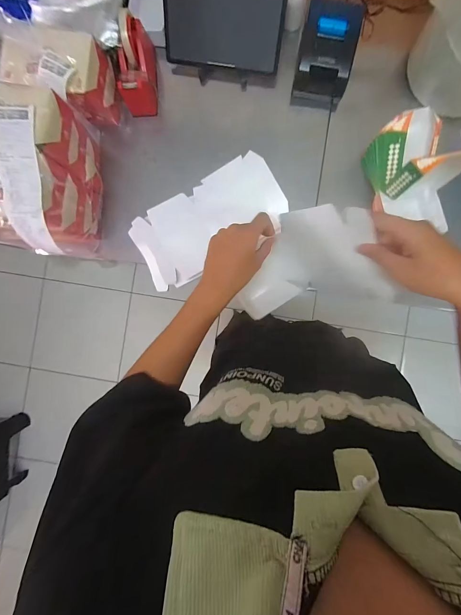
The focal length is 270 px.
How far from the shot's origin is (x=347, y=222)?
335 millimetres

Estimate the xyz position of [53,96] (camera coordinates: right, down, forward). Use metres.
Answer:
(-0.294, -0.355, 0.444)

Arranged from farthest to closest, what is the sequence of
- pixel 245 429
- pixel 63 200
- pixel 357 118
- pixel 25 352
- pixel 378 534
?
pixel 25 352 → pixel 357 118 → pixel 63 200 → pixel 245 429 → pixel 378 534

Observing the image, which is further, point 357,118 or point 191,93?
point 357,118

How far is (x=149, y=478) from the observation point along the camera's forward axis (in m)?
0.368

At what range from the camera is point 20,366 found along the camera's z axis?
1.595m

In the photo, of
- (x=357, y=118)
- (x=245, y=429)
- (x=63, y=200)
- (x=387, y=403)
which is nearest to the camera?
(x=245, y=429)

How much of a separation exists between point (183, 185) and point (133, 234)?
0.250 m

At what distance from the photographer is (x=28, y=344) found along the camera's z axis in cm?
159.0

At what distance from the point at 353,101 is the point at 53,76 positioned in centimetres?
74.2

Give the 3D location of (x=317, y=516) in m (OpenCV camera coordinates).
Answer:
(0.052, 0.122, 0.165)

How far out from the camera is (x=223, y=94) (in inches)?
24.23

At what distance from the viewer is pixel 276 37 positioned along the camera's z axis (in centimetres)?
52.3

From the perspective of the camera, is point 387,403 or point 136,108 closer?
point 387,403

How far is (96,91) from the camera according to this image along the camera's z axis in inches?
21.21

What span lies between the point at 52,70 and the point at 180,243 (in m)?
0.376

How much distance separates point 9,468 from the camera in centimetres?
155.4

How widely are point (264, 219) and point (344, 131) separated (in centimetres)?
66.1

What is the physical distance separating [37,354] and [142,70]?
1.624 meters

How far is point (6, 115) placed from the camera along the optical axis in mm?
422

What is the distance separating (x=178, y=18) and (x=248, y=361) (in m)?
0.751

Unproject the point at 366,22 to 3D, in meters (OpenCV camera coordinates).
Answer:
(0.311, -0.649, 0.560)

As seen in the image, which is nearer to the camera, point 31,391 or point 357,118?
point 357,118
